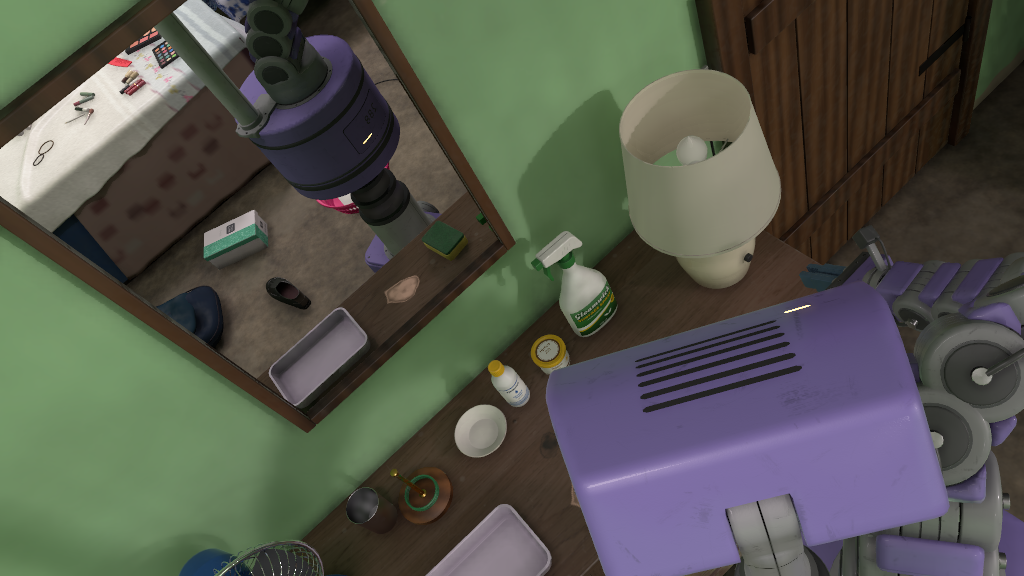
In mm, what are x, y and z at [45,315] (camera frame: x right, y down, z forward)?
(-586, 35, 953)

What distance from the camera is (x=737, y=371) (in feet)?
1.042

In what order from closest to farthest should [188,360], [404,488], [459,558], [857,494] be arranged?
[857,494], [188,360], [459,558], [404,488]

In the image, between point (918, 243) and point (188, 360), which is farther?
point (918, 243)

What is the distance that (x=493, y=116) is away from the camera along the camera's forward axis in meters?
1.223

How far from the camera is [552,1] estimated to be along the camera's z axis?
117.1 cm

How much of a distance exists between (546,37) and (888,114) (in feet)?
4.121

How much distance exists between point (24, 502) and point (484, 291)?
79.5cm

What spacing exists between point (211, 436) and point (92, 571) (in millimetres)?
291

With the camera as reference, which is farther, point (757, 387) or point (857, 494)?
point (757, 387)

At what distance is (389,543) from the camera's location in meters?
1.434

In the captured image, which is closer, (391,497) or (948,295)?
(948,295)

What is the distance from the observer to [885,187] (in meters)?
2.270

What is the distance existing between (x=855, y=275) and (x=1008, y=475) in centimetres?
109.4

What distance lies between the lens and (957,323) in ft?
2.229

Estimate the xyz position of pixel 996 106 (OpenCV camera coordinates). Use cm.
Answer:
(152.8, -57.2, 239.4)

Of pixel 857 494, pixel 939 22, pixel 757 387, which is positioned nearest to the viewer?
pixel 857 494

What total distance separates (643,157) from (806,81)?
56.6 cm

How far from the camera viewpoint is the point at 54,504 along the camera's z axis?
111.2cm

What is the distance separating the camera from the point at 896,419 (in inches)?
10.82

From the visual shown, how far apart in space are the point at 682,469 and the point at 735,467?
2.0 centimetres

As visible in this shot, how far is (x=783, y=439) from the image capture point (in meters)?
0.283

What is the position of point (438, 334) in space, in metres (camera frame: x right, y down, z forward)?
(-0.138, 0.088, 1.429)
